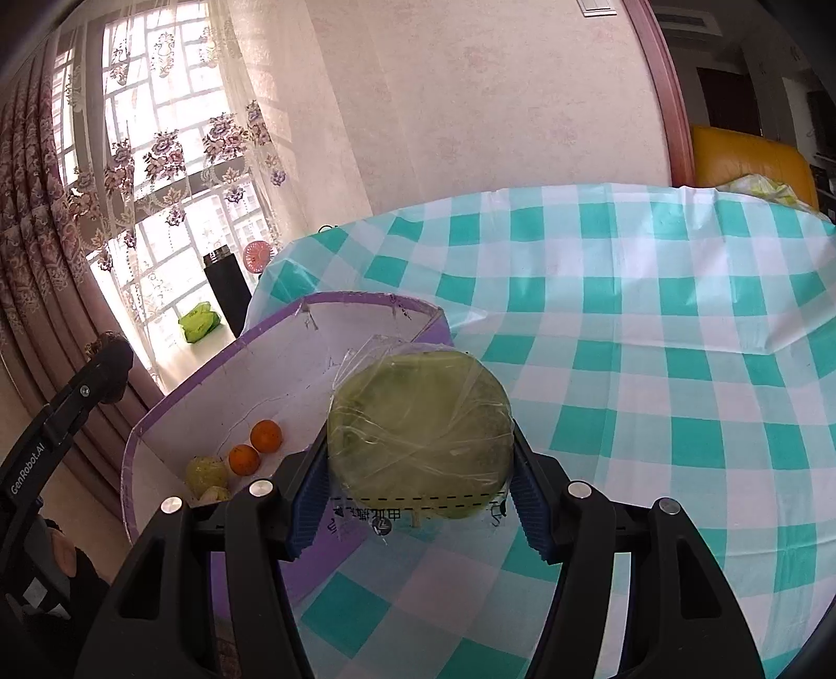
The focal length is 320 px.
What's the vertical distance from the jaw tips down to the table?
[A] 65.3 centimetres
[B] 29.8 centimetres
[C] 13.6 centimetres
C
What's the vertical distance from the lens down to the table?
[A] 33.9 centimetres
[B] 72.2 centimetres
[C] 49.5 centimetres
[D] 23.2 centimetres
D
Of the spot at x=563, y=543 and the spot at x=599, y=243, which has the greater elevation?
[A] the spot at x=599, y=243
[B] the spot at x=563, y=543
B
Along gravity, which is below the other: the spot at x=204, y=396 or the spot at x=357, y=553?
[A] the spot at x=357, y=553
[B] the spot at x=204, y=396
A
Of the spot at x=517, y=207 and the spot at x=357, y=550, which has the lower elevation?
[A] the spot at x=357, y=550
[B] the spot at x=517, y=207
A
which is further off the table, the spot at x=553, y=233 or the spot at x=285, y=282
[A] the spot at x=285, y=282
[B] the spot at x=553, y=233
A
